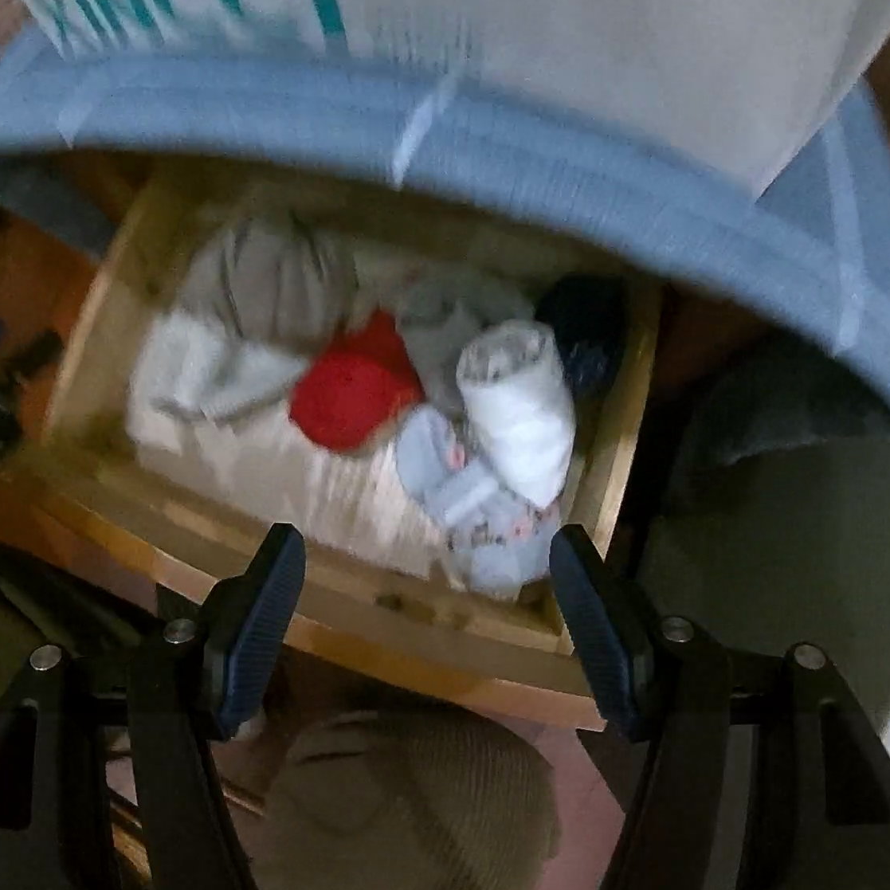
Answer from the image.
> how wide would u say the white roll seen at column 522, row 407 is
0.063 metres
> How far does the camera sit from the white roll seen at column 522, row 407?
0.262 metres
